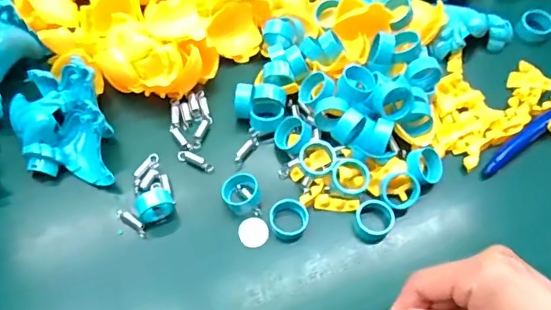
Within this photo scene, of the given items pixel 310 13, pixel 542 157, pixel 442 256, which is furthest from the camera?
pixel 310 13

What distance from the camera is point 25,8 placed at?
1.271ft

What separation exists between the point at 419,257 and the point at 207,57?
20.9 cm

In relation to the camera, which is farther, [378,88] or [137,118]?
[137,118]

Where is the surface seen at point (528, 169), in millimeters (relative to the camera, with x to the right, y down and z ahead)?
(182, 12, 358)

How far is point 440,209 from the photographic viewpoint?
0.338 metres

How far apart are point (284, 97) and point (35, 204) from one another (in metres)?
0.201

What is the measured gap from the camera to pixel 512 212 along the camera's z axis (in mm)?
344

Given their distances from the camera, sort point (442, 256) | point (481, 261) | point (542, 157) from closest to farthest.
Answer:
point (481, 261)
point (442, 256)
point (542, 157)

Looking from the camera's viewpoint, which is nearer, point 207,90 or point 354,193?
point 354,193

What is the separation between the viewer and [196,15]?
371mm

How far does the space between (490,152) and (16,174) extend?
348 mm

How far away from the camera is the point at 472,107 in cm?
37.2

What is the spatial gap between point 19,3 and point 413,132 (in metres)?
0.329

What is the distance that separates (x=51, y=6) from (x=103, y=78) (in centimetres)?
9.0

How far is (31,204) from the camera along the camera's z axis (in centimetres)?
33.9

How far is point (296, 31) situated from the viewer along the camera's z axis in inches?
15.01

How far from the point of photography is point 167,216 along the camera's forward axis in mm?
330

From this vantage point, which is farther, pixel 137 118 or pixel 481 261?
pixel 137 118

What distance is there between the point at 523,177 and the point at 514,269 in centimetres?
13.4

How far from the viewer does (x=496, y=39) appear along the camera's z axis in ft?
1.318

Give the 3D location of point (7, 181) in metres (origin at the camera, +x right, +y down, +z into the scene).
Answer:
(-0.198, 0.019, 0.337)

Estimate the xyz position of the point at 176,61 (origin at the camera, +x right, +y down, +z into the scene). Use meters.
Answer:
(-0.071, -0.066, 0.342)
